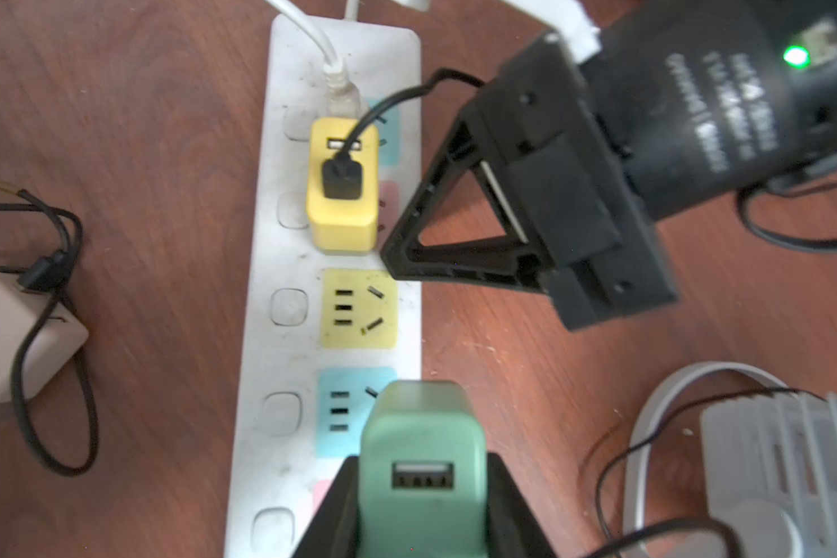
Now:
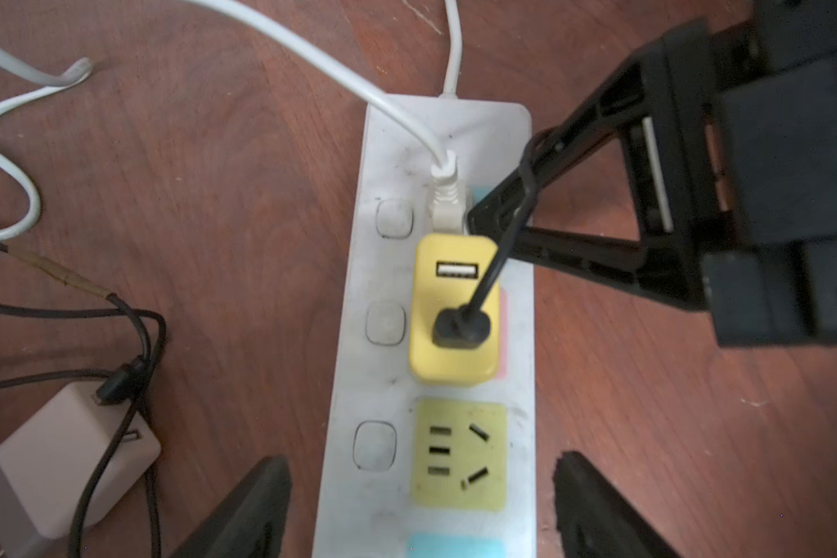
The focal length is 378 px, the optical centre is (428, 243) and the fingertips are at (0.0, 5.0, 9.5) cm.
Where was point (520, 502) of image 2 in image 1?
[408, 340]
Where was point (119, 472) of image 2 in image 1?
[50, 344]
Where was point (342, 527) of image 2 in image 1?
[263, 369]
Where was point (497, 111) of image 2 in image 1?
[391, 36]
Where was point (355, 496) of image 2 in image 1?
[274, 346]
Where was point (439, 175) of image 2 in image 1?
[330, 72]
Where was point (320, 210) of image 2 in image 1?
[233, 124]
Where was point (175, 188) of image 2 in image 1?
[80, 100]
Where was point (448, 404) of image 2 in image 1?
[350, 272]
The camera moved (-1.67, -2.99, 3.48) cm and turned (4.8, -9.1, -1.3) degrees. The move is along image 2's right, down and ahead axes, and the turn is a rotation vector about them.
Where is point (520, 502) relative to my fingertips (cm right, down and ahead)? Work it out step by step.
In image 1: (408, 340)
Lens distortion: small
Corrected for the turn = (408, 340) rotated by (-4.8, 9.1, 1.3) degrees = (466, 375)
Disparity in y = 375 − 502 = -127 px
Pixels from centre = 375 − 243 = 132 px
Depth = (focal length × move down − pixels from centre × move ahead) / disparity = (378 × (-2.99) − 132 × 3.48) / (-127) = (-1130.22 − 459.36) / (-127) = -1589.58 / (-127) = 12.5 cm
Right of the camera ≈ 3.1 cm
Down from the camera ≈ 8.0 cm
Offset = (right, down, depth) − fingertips = (3.1, 8.0, 12.5) − (0.0, 5.0, 9.5) = (3.1, 3.0, 3.0) cm
Between the fingers? no
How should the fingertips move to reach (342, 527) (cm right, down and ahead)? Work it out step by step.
In image 1: (263, 369)
Lens distortion: small
Corrected for the turn = (263, 369) rotated by (-4.8, 9.1, 1.3) degrees = (324, 394)
Disparity in y = 394 − 527 = -133 px
Pixels from centre = 394 − 243 = 151 px
Depth = (focal length × move down − pixels from centre × move ahead) / disparity = (378 × (-2.99) − 151 × 3.48) / (-133) = (-1130.22 − 525.48) / (-133) = -1655.7 / (-133) = 12.4 cm
Right of the camera ≈ -2.8 cm
Down from the camera ≈ 8.7 cm
Offset = (right, down, depth) − fingertips = (-2.8, 8.7, 12.4) − (0.0, 5.0, 9.5) = (-2.8, 3.7, 2.9) cm
Between the fingers? no
